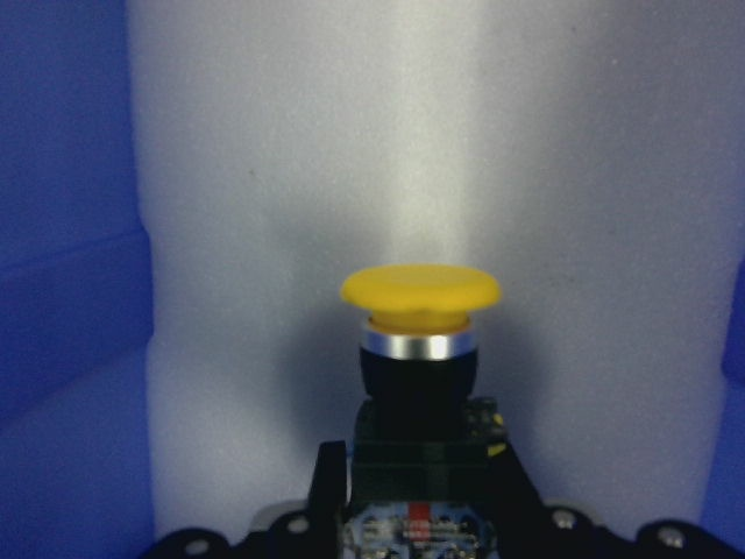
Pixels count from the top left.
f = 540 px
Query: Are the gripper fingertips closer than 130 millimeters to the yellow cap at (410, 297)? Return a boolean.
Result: true
